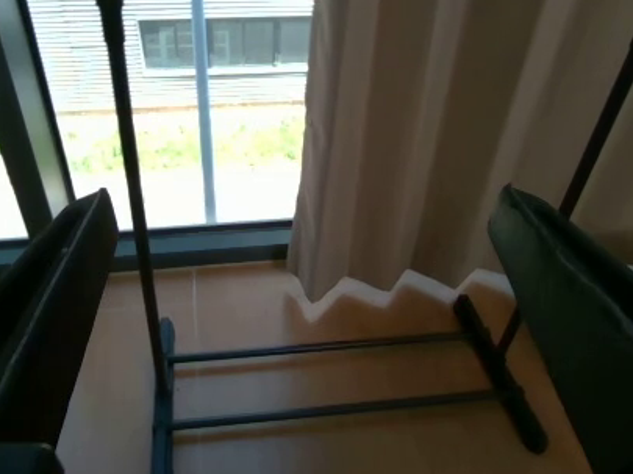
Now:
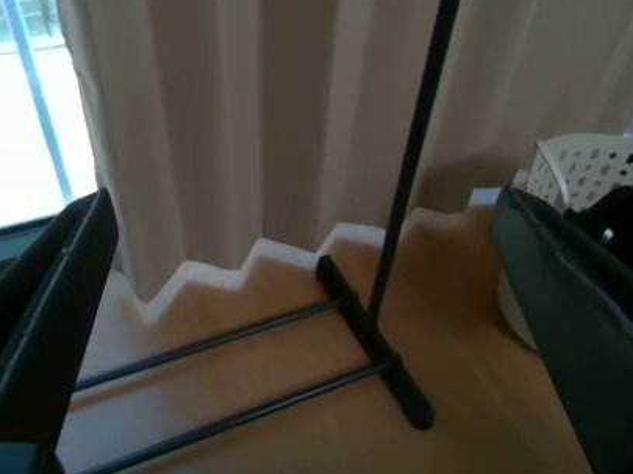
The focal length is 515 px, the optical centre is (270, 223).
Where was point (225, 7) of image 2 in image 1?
[431, 87]
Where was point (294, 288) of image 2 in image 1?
[432, 317]
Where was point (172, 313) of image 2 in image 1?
[328, 315]
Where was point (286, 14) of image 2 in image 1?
[475, 96]
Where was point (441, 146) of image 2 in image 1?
[587, 218]
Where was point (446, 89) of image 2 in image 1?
[600, 170]
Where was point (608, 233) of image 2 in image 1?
out of view
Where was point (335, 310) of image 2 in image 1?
[466, 341]
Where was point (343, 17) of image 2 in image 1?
[522, 104]
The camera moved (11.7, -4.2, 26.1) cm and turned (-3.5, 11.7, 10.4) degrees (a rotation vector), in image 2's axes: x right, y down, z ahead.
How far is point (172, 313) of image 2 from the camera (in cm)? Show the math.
Same point in image 1: (328, 315)
Lens distortion: small
Without the rotation = (328, 315) rotated by (3.5, -11.7, -10.4) degrees = (236, 280)
Shift in x = 236 - 172 = 64 px
Pixels from centre = 236 - 270 = -34 px
Depth = (focal length * move right - pixels from centre * move ahead) / shift = (515 * 11.7 - (-34) * 26.1) / 64 = (6025.5 - (-887.4)) / 64 = 6912.9 / 64 = 108.0 cm
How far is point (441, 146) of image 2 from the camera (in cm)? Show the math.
Same point in image 1: (587, 218)
Lens distortion: small
Without the rotation = (587, 218) rotated by (3.5, -11.7, -10.4) degrees = (450, 145)
Shift in x = 450 - 441 = 9 px, too small to triangulate
Depth ≈ 117.1 cm
